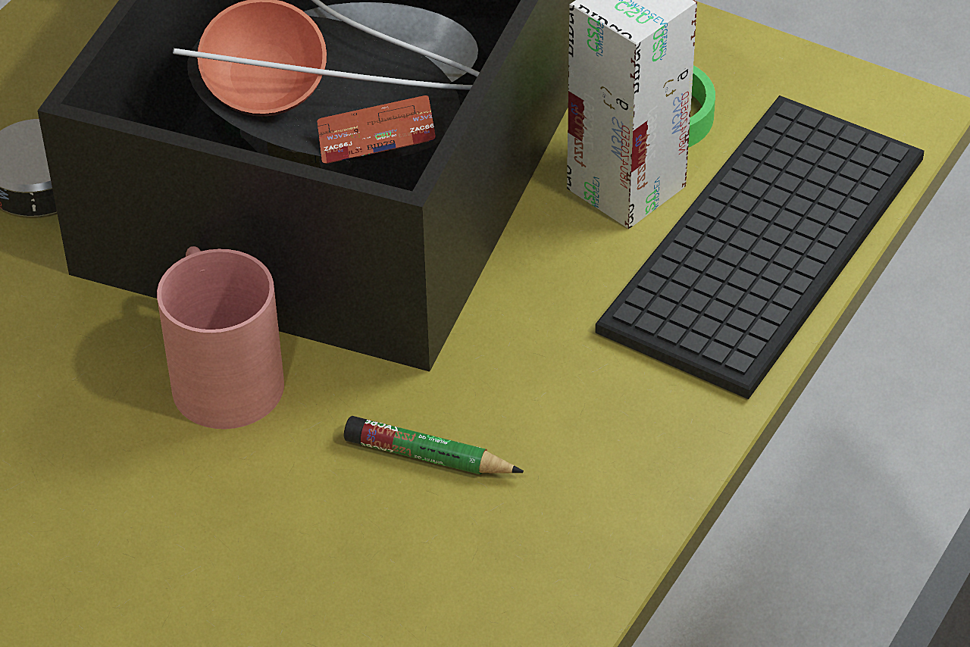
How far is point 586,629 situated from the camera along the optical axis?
1693mm

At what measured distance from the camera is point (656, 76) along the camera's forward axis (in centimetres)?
186.6

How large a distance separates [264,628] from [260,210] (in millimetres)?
306

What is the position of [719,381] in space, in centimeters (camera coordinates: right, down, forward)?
(17.3, 4.3, 183.7)

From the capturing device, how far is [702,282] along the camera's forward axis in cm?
189.3

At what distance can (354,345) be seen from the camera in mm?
1867

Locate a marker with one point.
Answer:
(424,447)

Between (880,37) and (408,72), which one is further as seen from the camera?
(880,37)

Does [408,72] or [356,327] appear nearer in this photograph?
[356,327]

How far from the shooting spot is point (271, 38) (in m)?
1.925

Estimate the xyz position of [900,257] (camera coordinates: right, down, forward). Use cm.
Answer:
(50.3, -7.9, 301.7)

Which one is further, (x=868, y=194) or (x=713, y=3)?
(x=713, y=3)

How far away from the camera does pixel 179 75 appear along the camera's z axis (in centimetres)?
200.8

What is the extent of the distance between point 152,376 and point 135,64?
24.8cm

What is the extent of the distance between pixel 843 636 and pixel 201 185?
110.2cm

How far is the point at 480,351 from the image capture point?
187.1 centimetres

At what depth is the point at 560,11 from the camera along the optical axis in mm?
1958

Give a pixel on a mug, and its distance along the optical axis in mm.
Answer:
(224, 359), 1768 mm

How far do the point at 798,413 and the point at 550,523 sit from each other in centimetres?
113.6
